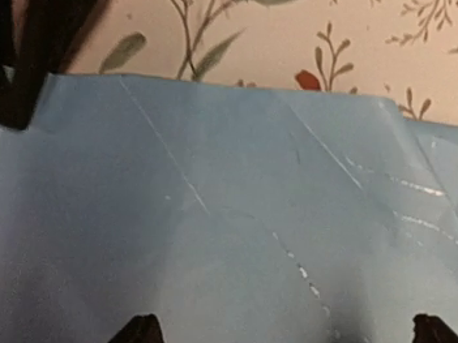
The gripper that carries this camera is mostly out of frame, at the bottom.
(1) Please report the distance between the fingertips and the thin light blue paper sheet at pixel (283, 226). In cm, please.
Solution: 4.7
